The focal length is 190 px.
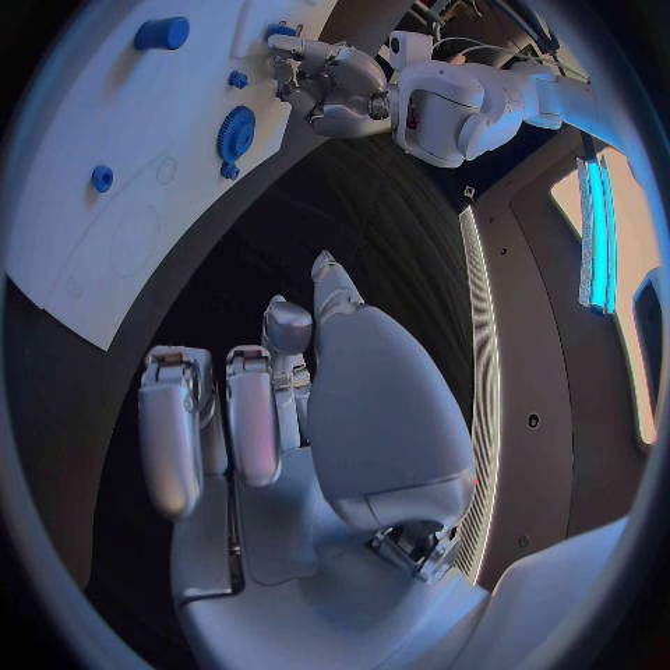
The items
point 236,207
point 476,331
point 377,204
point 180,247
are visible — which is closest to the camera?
point 180,247

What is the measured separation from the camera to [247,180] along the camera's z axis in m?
0.283

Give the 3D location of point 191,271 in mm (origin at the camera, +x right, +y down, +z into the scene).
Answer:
(-243, -89, 270)

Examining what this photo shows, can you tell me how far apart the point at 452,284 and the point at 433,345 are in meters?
0.696

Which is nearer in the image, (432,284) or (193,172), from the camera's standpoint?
(193,172)

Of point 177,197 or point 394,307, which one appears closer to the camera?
point 177,197

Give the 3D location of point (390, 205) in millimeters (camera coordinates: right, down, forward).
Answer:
(405, -701, 1124)

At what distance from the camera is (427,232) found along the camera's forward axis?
1352mm

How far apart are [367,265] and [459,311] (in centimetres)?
100.6

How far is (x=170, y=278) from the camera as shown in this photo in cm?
21.5

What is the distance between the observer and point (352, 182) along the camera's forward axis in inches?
37.74

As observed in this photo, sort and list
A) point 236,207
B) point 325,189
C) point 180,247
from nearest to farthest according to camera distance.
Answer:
point 180,247 → point 236,207 → point 325,189

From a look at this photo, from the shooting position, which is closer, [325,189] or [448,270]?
[325,189]

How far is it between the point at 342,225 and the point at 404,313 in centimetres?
45.1

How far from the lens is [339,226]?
2.565ft

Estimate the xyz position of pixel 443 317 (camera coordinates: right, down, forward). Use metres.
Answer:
(0.753, -0.093, 1.121)

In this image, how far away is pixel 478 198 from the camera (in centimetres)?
210.8

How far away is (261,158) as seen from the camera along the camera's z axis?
26.3 cm

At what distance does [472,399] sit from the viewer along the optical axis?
1.093 metres

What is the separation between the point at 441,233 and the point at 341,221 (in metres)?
1.346

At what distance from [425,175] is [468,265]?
1177mm

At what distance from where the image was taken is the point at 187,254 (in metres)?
0.234

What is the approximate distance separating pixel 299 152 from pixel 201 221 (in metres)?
0.343
